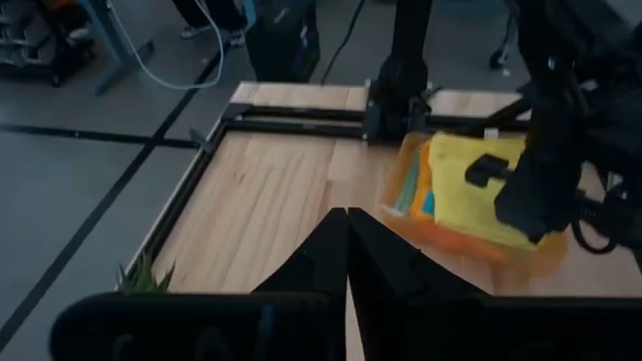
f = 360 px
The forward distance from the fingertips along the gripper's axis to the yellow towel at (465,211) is 350 mm.
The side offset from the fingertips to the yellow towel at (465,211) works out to 192 mm to the right.
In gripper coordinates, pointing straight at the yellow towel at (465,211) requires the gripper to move down.
